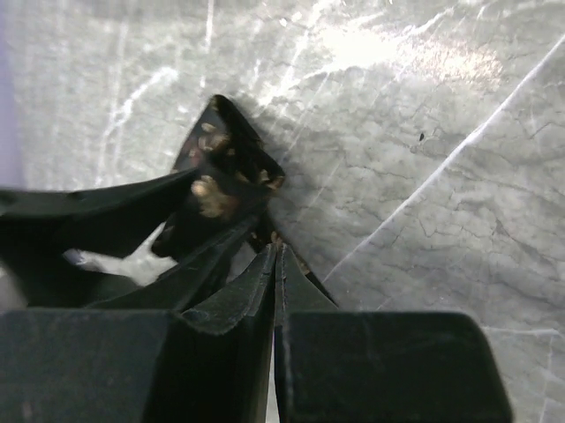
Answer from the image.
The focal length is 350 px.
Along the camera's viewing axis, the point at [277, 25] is 8.2 inches out.
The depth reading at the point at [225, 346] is 2.3 inches.
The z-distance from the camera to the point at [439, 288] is 7.0 inches.
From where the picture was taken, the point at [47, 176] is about 21.7 inches away.
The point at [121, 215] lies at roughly 7.3 inches from the camera.
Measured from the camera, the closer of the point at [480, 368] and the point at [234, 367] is the point at [480, 368].
